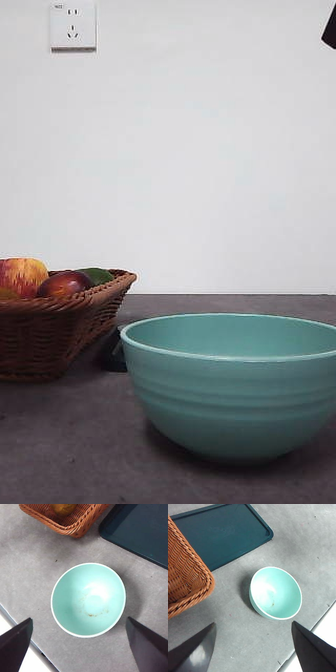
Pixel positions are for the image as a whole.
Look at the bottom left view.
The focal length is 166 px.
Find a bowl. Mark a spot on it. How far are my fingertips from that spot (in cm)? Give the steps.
Where the fingertips would meet: at (80, 622), depth ~ 12.3 cm
Bowl: at (87, 600), depth ~ 31.6 cm
Ahead = object depth - fingertip depth = 31.6 - 12.3 = 19.3 cm
Right of the fingertips ~ 1.4 cm
Down from the fingertips ~ 0.3 cm
Total distance = sqrt(ahead**2 + right**2 + down**2) = sqrt(19.3**2 + 1.4**2 + 0.3**2) = 19.4 cm
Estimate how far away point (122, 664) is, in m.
0.260
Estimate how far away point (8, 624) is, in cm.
34.8
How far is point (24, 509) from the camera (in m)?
0.380
